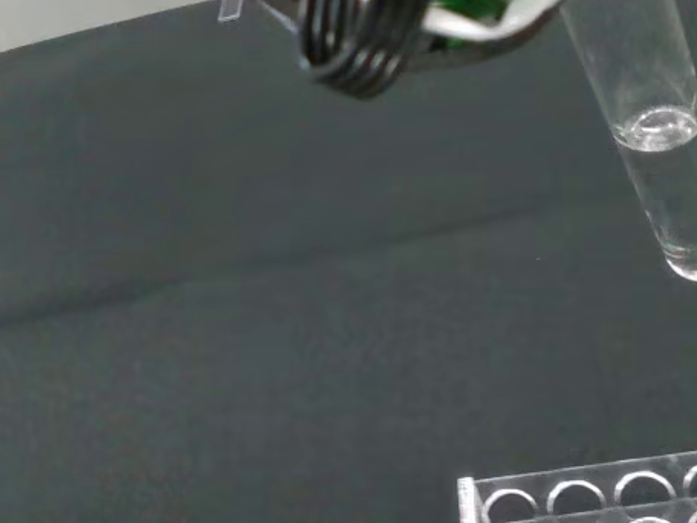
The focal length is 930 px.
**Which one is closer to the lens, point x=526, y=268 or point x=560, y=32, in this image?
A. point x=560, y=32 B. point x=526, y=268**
B

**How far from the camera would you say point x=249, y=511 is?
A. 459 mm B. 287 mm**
A

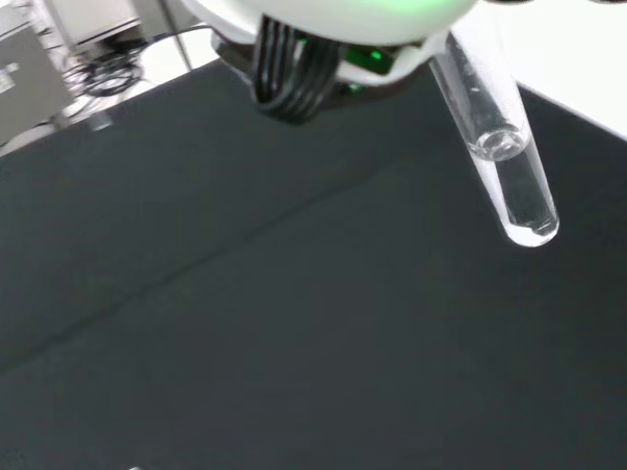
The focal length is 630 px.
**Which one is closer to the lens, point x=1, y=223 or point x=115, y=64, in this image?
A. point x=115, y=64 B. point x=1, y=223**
B

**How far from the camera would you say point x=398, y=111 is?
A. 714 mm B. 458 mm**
A

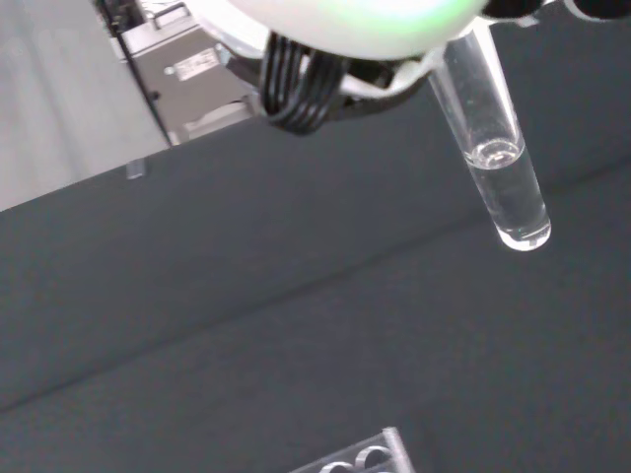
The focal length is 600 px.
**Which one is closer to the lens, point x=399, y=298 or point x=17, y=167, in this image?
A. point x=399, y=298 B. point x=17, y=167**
A

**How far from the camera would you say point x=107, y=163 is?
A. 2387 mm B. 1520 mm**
B

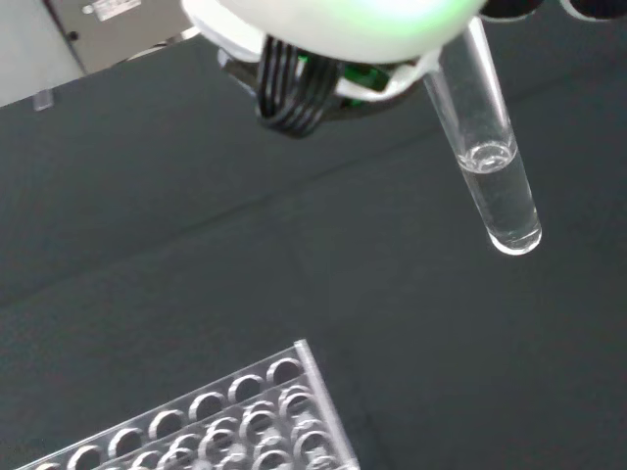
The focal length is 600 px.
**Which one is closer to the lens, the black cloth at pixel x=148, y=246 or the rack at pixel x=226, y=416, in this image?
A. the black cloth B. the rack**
B

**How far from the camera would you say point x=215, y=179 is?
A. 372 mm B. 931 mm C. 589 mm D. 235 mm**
C

